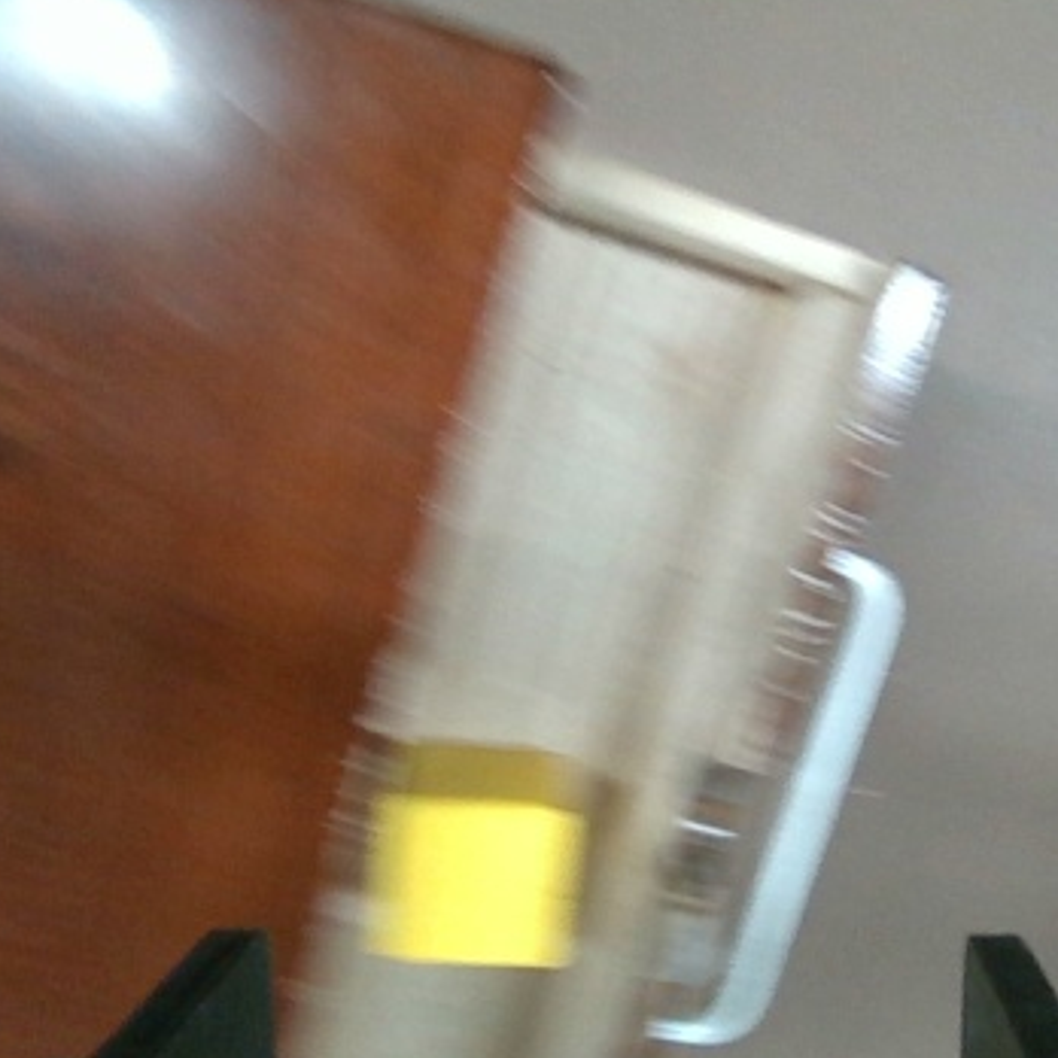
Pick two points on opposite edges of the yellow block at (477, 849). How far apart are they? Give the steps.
Real span ≈ 6.5 cm
Edges: (469, 962), (486, 746)
Span in pixels = √((486 − 469)² + (962 − 746)²) = 217 px
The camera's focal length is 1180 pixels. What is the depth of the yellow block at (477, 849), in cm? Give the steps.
Depth = focal length × real span ÷ span in pixels = 1180 × 6.5 ÷ 217 = 35.3 cm
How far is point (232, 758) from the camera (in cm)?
27.8
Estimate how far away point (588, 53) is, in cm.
45.4
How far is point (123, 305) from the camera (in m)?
0.256
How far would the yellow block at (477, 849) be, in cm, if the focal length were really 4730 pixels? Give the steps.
Depth = focal length × real span ÷ span in pixels = 4730 × 6.5 ÷ 217 = 141.7 cm
